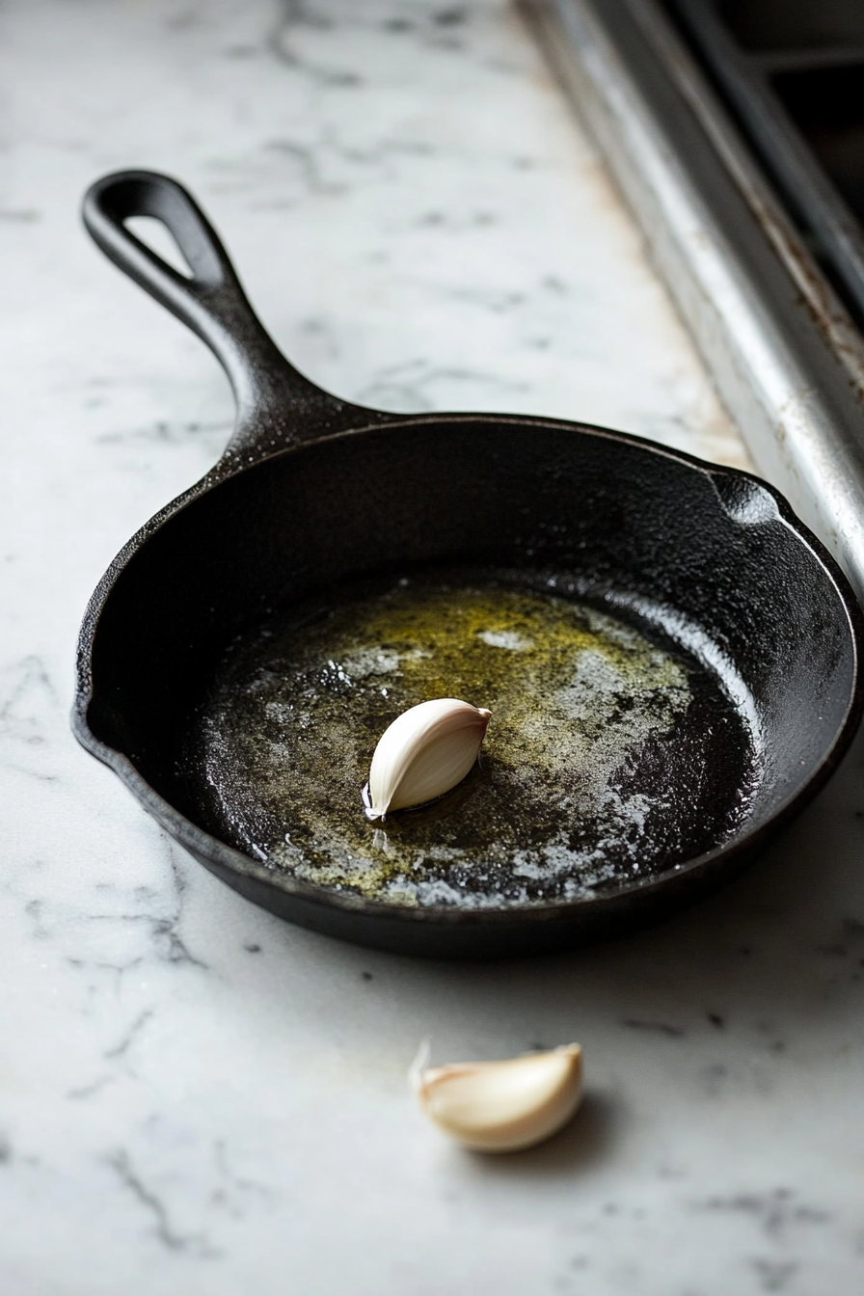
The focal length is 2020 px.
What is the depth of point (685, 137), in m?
0.575
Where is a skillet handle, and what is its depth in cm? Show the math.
Pixel: (215, 311)
Edge pixels: (106, 176), (313, 438)
Apparent span = sqrt((313 - 106)**2 + (438 - 176)**2) = 334 px
Real span ~ 8.0 cm
Distance from the camera = focal length * real span / apparent span = 2020 * 8.0 / 334 = 48.4 cm
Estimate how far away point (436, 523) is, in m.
0.483
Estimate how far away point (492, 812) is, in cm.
40.8
